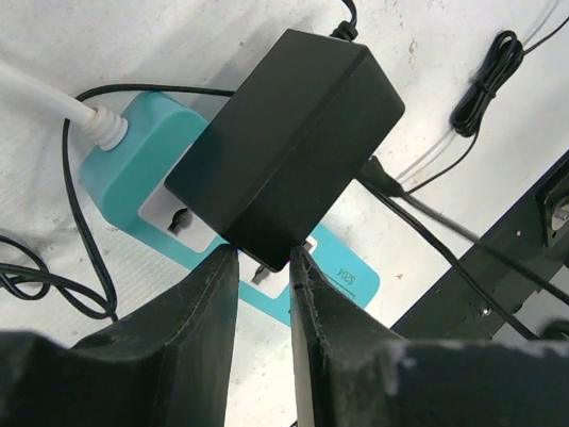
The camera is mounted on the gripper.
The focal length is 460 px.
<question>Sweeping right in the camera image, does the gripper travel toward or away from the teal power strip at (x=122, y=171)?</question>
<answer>Away from</answer>
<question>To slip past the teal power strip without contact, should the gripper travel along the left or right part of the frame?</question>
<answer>Right</answer>
